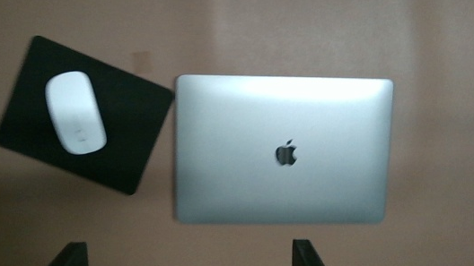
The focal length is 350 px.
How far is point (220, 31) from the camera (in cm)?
47.5
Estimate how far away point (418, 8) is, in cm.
48.4
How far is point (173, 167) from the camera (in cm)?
49.1
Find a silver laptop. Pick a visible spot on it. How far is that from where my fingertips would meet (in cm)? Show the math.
Where the fingertips would meet: at (191, 247), depth ≈ 16.4 cm
Silver laptop: at (274, 149), depth ≈ 48.9 cm
Forward = object depth − fingertip depth = 48.9 − 16.4 = 32.5 cm
Right of the fingertips ≈ 9.5 cm
Down from the fingertips ≈ -1.7 cm
Total distance = √(forward² + right² + down²) = √(32.5² + 9.5² + (-1.7)²) = 33.9 cm
